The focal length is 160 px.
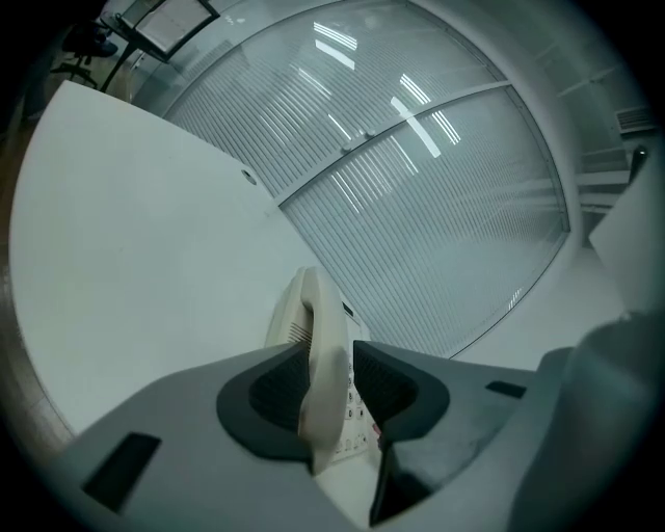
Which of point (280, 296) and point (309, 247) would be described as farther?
point (309, 247)

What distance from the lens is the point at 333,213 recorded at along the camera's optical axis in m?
0.584

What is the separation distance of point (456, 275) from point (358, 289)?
0.464m

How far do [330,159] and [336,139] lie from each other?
9.2 centimetres

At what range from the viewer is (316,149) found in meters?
0.512

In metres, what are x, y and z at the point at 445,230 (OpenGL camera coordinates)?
(0.475, 0.149, -0.573)

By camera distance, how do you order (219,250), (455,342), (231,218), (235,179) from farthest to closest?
(455,342), (235,179), (231,218), (219,250)

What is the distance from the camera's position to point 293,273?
0.368 meters

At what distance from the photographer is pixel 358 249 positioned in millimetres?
610

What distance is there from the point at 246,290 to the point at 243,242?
10.4 cm

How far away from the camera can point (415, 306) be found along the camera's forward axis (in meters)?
0.650

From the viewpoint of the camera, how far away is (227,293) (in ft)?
0.561

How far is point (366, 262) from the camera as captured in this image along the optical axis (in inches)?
24.40

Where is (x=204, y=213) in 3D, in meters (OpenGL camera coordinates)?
(-0.203, 0.082, -0.200)

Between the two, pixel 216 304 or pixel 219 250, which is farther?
pixel 219 250

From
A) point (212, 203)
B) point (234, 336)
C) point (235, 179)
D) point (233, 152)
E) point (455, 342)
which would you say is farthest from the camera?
point (455, 342)

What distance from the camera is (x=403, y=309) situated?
0.655 meters

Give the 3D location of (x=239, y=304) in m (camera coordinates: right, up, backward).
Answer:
(-0.119, -0.051, -0.179)

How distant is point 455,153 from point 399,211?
1.310ft

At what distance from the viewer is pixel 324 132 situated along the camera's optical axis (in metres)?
0.496

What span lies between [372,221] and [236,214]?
466 mm

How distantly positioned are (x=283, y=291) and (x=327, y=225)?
0.375 metres
